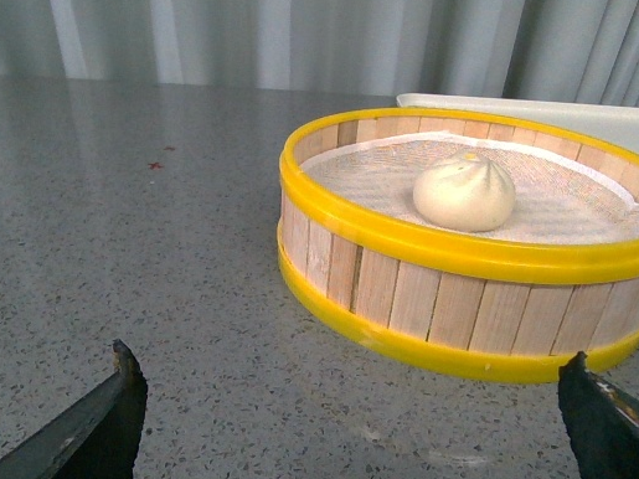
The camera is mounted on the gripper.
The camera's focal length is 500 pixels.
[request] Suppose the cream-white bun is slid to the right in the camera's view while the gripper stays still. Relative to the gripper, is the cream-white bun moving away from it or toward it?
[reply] Away from it.
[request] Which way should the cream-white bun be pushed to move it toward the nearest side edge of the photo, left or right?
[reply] Right.
